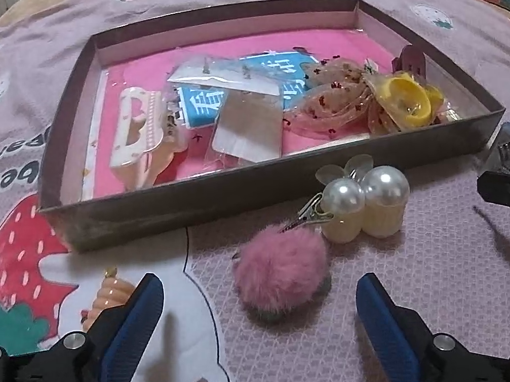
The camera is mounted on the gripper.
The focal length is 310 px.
### To drag the shallow brown box near (113, 219) toward the centre of the photo, which way should it be pulled, left or right?
right

### Where, right or left, would the shallow brown box near (113, 219) be in a top-bottom flipped copy of the picture?
left

